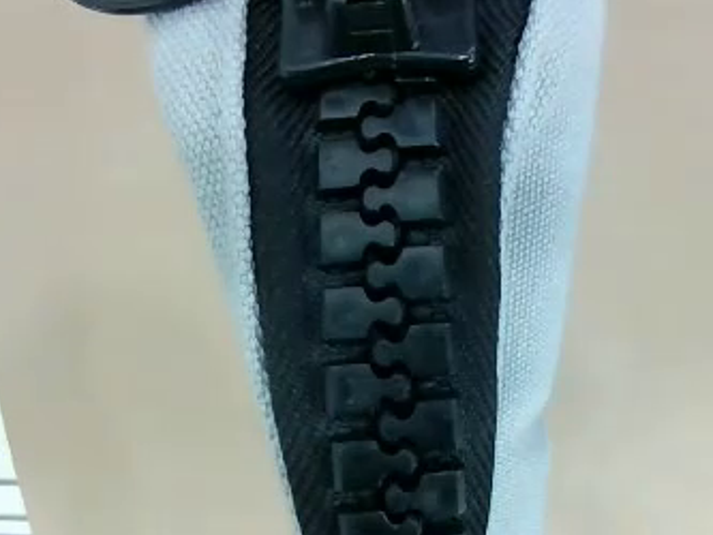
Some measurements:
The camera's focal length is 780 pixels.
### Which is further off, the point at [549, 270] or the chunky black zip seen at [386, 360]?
the point at [549, 270]

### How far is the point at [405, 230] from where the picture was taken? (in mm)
77 mm

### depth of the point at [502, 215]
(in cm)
9.1 cm

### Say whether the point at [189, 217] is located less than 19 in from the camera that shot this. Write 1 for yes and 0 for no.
1

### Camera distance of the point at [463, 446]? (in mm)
81 mm

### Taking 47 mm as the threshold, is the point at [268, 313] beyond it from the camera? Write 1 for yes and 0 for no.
1

